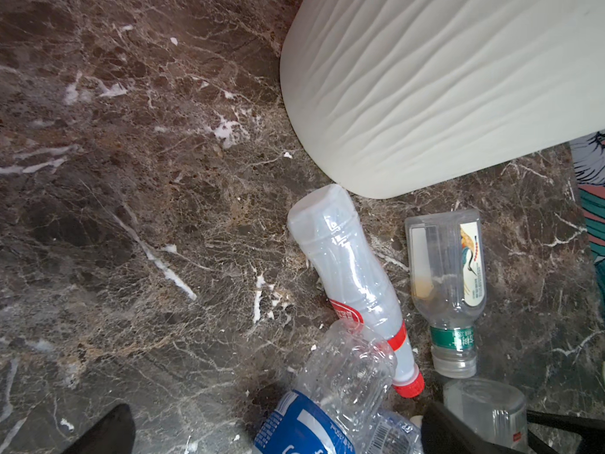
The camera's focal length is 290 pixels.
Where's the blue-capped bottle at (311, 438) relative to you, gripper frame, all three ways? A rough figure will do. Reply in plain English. Should be 2 centimetres to the right, 10 centimetres down and 6 centimetres forward.
